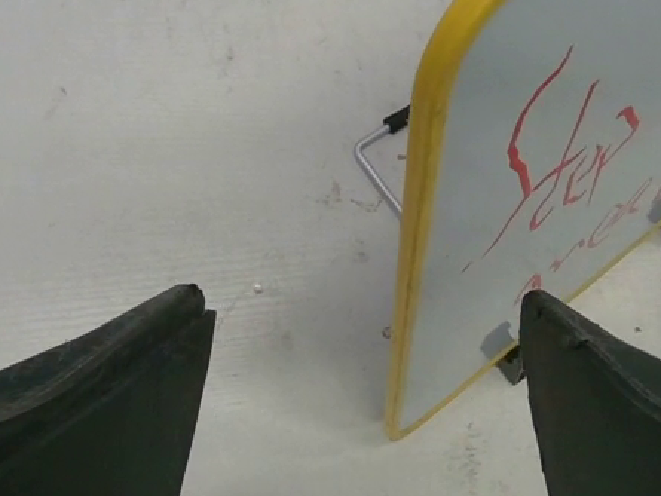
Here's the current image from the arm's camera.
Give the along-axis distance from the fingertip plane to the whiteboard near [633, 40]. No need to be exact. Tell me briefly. Something like 6 centimeters.
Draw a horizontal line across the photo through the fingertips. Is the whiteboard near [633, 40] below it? No.
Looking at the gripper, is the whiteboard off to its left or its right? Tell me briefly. Right, as far as I can tell.
